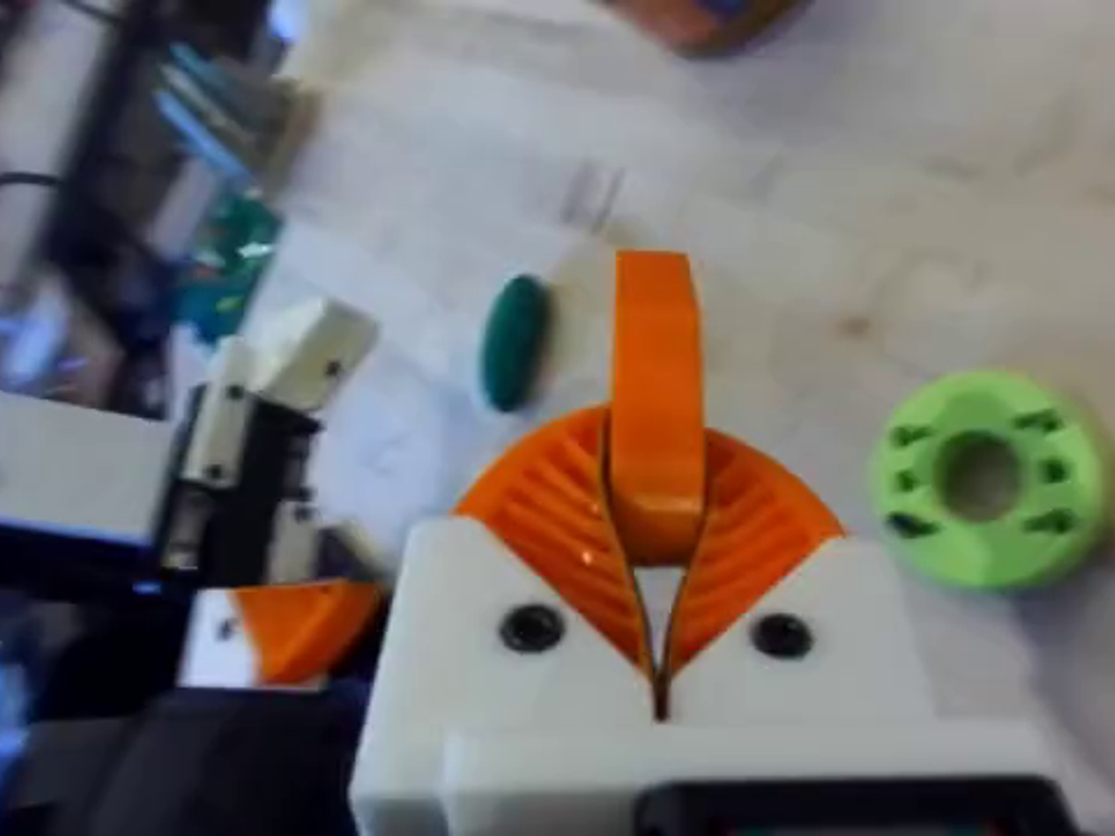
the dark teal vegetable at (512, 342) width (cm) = 4
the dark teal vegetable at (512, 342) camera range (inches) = 21
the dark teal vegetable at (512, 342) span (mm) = 89
